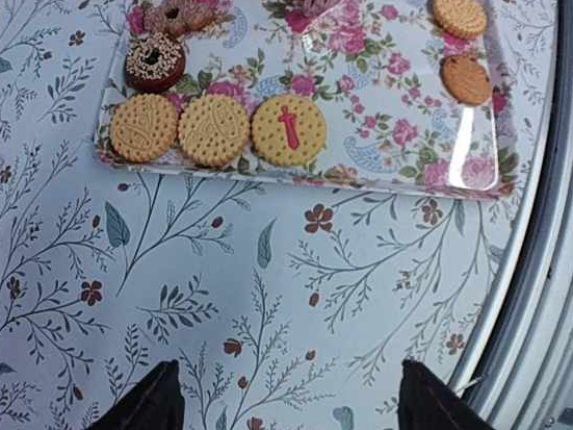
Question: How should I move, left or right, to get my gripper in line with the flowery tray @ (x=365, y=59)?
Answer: Right, I think.

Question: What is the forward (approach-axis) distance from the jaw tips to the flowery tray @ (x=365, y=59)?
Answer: Estimated 7.7 inches.

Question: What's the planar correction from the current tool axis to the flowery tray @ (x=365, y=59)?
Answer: Move the gripper 2.1 inches to the right and 3.0 inches up.

